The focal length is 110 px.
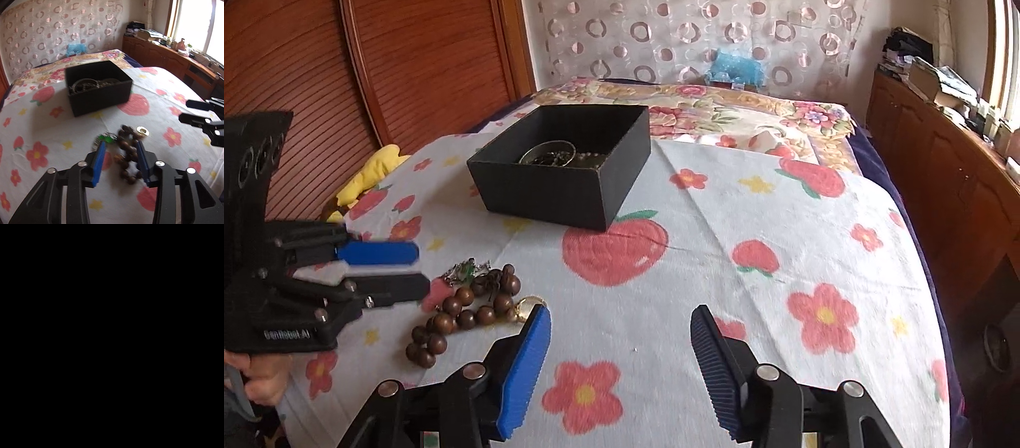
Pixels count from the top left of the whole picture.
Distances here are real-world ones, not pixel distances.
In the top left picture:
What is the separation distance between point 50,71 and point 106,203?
4.076 feet

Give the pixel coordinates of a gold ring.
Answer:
(143,130)

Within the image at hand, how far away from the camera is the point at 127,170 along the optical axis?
14.0 centimetres

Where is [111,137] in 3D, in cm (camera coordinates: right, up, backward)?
(-0.1, -4.2, -17.5)

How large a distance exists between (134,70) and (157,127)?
246 mm

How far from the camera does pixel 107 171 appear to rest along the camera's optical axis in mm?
139

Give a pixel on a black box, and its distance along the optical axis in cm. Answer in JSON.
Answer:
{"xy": [97, 96], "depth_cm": 19.0}

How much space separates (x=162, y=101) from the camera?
0.824ft

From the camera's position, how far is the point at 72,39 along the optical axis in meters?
1.511

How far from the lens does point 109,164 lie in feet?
0.478

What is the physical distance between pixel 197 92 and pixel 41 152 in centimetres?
178.1

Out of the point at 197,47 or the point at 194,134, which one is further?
the point at 197,47

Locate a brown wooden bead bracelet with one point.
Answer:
[129,155]

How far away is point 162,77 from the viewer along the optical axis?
1.142ft

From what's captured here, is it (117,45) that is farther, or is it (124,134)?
(117,45)

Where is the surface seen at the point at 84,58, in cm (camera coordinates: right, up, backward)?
(-35.1, 65.7, -115.4)

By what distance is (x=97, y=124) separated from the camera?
0.643ft

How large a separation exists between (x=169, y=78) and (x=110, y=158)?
357 millimetres

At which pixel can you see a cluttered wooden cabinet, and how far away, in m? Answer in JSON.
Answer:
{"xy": [173, 57], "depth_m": 1.079}

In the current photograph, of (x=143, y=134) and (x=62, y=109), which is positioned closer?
(x=143, y=134)

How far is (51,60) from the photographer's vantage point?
1.569m
